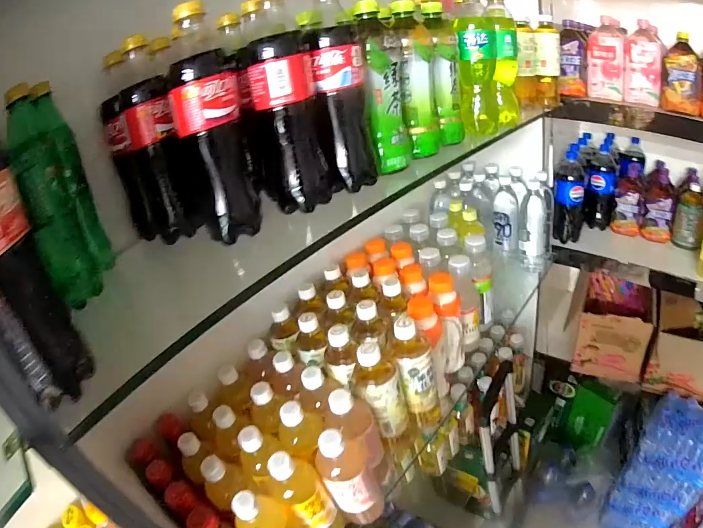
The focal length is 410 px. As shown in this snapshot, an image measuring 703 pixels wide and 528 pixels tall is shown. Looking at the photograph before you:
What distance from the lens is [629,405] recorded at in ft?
4.851

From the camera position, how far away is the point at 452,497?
1305 mm

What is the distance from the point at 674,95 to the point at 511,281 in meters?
0.650

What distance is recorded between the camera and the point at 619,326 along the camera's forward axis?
1045mm

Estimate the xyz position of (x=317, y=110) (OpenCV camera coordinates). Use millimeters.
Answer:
(-40, -156, 401)

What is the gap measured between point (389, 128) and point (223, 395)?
0.456 m

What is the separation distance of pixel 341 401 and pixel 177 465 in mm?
269

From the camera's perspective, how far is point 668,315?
3.189ft

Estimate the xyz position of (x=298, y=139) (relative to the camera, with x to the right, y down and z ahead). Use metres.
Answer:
(-0.057, -0.125, 0.403)

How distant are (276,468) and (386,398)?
18.7 centimetres

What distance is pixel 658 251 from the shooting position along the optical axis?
95.3 cm

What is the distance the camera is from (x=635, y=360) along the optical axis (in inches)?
40.87

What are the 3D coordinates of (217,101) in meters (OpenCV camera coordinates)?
(-0.125, -0.143, 0.333)

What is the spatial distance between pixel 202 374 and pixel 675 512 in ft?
4.974

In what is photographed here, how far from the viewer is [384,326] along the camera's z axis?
65.6cm

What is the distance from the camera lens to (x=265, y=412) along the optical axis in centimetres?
57.2

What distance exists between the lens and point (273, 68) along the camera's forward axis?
0.357 metres

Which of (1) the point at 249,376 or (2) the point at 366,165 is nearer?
(2) the point at 366,165

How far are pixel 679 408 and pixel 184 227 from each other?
4.323 ft

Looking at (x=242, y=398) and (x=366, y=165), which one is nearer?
(x=366, y=165)
